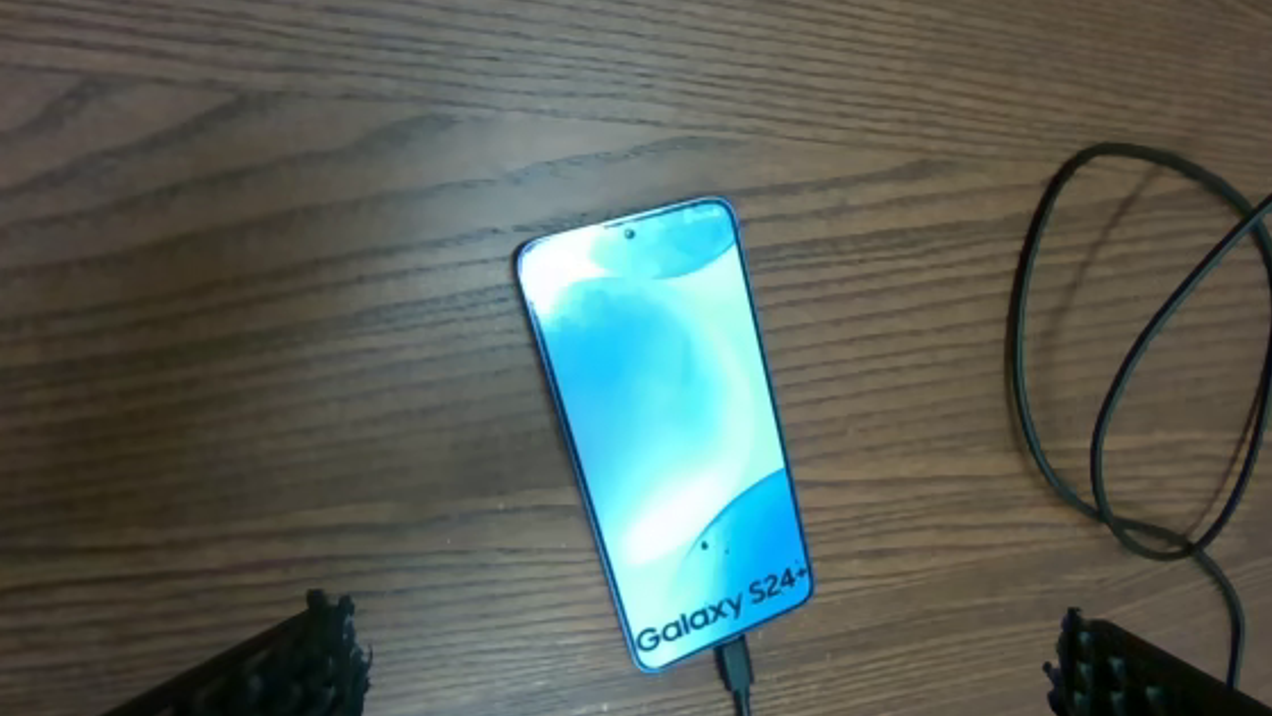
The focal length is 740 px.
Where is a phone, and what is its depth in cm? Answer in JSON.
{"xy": [634, 280], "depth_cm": 24.1}
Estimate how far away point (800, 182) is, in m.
0.27
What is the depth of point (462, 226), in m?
0.23
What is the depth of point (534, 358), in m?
0.24
